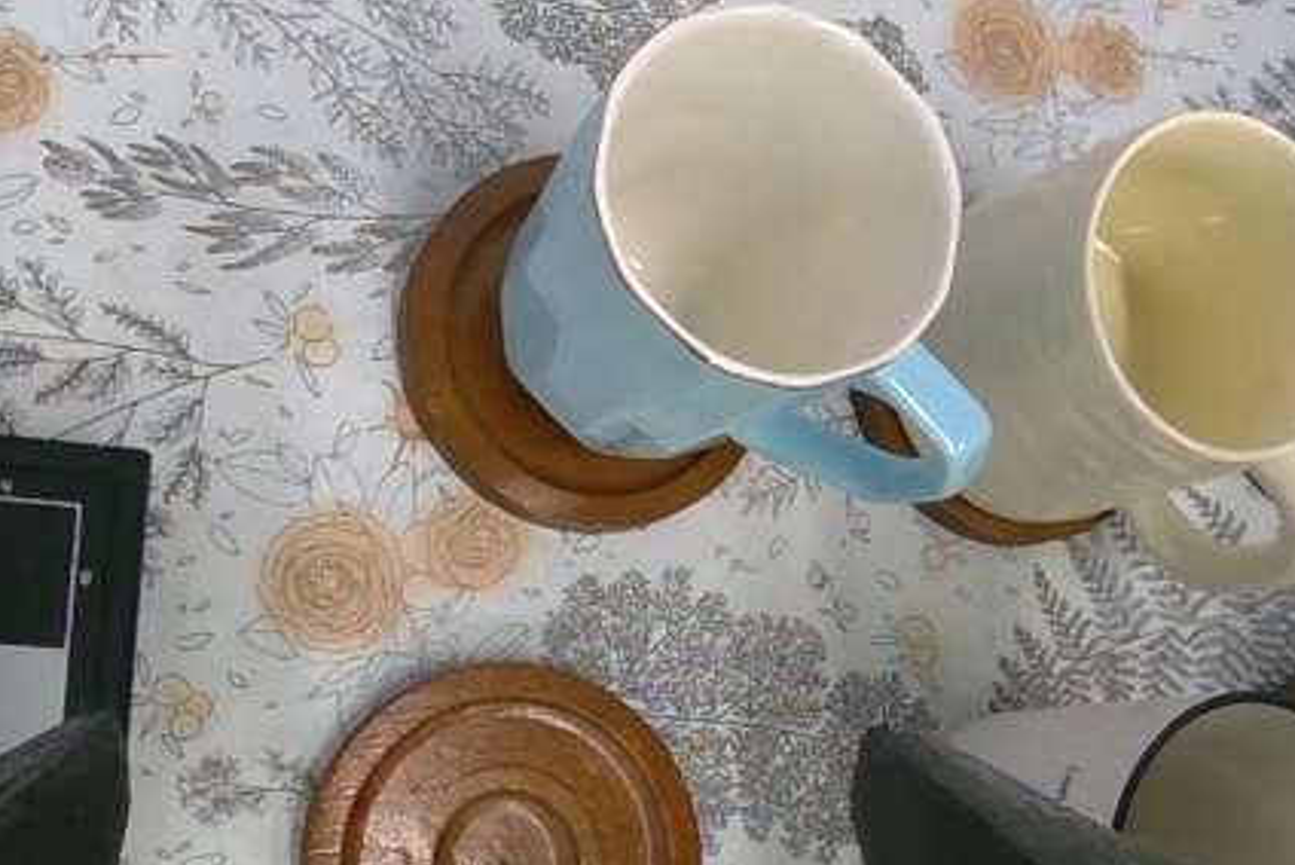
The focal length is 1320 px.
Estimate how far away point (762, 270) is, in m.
0.34
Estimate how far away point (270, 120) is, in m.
0.37
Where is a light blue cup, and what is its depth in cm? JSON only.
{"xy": [734, 249], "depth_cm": 34.3}
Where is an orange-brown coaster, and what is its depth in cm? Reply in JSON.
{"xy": [499, 857], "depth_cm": 35.3}
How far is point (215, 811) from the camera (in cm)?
34.2
